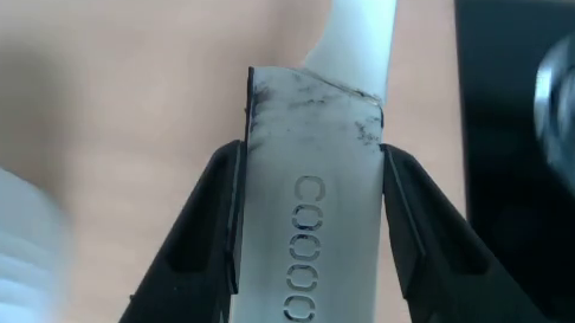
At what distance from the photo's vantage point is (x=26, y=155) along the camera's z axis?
370 mm

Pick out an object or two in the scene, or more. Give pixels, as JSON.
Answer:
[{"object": "knife", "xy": [314, 254]}]

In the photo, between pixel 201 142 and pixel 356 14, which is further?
pixel 201 142

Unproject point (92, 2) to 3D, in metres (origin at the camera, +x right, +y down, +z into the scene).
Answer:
(-0.244, -0.198, 0.478)

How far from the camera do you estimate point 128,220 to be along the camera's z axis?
1.124ft

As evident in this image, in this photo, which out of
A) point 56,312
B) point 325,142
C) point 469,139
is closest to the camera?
point 325,142

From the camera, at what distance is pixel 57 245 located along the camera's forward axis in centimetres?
31.8

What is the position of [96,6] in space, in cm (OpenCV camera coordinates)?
(-23.7, -19.2, 47.4)

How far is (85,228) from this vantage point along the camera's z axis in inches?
13.29

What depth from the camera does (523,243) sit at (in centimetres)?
34.6

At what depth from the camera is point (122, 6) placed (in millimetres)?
474

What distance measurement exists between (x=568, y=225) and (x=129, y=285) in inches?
15.56

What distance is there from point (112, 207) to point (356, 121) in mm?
291

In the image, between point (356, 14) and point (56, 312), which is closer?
point (356, 14)

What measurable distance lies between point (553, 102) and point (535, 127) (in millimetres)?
40

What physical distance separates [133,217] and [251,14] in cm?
27.7

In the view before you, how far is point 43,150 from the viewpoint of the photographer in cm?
37.4

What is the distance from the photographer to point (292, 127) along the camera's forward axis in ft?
0.41
